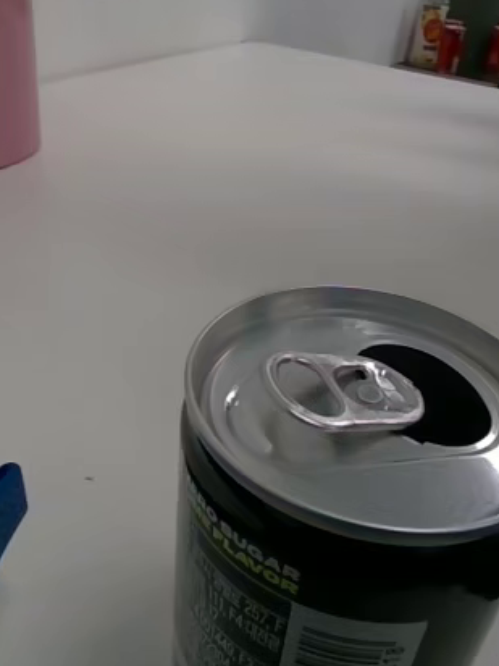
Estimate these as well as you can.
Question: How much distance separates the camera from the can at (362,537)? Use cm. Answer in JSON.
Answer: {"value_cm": 7.1}

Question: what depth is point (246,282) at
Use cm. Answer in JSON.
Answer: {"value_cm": 32.0}

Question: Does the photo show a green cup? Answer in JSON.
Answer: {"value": false}

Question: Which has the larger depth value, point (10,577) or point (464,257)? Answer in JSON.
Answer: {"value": "point (464,257)"}

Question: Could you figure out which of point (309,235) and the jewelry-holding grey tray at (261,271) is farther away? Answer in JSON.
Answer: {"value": null}

